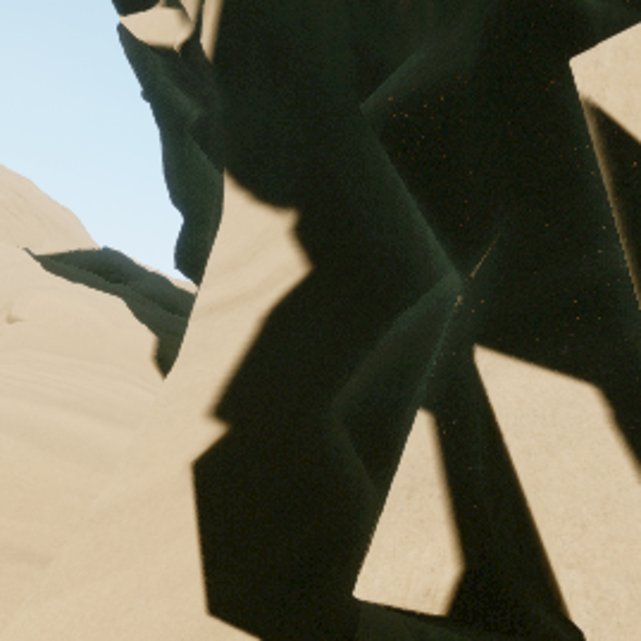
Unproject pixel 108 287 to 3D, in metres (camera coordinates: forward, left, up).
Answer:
(27.07, 6.74, 0.88)

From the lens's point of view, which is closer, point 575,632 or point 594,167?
point 575,632

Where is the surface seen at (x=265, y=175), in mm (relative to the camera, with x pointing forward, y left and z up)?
(8323, 493, 1431)

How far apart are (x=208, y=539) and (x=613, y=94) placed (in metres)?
4.14

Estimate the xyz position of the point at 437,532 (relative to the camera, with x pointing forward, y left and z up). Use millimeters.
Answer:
(1658, -265, -482)

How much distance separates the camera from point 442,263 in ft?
18.3

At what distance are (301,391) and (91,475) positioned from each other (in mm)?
3214

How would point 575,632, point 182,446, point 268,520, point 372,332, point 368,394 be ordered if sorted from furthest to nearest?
point 372,332 → point 182,446 → point 268,520 → point 368,394 → point 575,632

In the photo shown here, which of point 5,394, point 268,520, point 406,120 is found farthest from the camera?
point 5,394

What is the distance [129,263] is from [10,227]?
4371cm

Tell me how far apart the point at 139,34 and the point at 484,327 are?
1026 centimetres

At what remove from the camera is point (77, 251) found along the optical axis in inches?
1705

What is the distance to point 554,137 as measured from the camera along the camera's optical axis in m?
2.57

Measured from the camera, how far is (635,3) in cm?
268

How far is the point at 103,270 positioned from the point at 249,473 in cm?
3626

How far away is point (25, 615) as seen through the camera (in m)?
4.62

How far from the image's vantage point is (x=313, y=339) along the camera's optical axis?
6.25 meters

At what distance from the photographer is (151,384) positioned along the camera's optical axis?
1098 centimetres

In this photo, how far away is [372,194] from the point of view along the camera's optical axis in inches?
275

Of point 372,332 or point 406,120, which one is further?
point 372,332

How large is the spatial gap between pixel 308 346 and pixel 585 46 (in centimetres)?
364

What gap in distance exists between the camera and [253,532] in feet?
15.9

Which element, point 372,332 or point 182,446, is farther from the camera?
point 372,332
